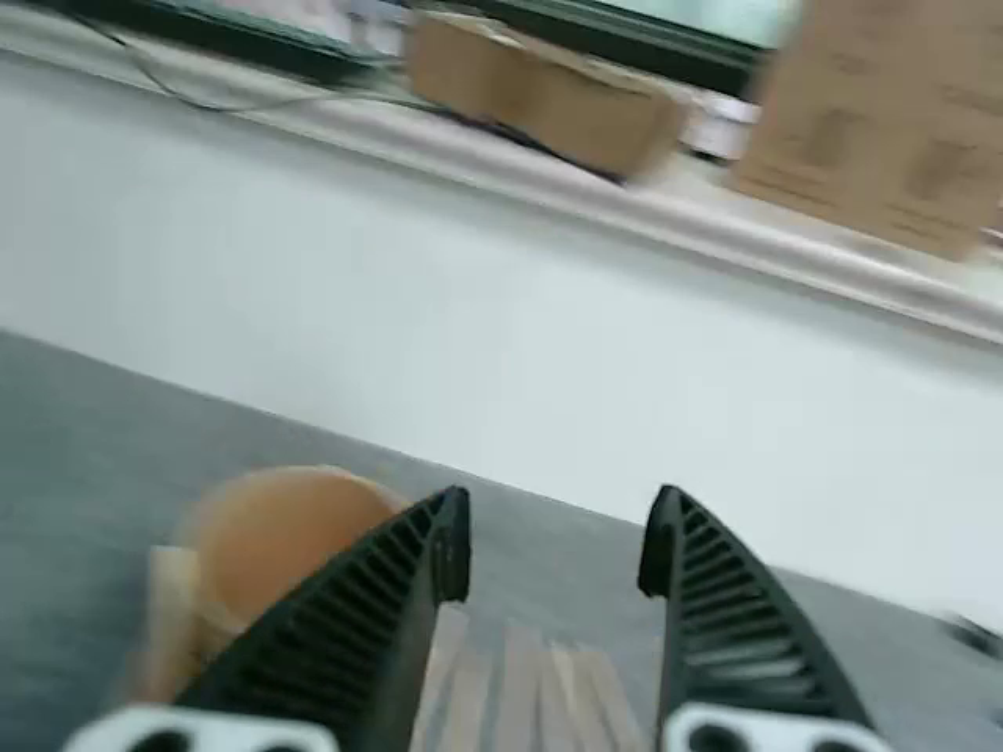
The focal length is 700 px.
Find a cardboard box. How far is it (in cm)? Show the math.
Position in the image: (607, 118)
Opposite edges: (408, 47), (675, 143)
Size in pixels = √((675 − 408)² + (143 − 47)²) = 284 px
Real size ≈ 17.5 cm
Distance from the camera = focal length × real size / size in pixels = 700 × 17.5 / 284 = 43.1 cm
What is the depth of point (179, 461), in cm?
51.8
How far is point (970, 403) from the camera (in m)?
0.484
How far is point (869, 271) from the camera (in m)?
0.429
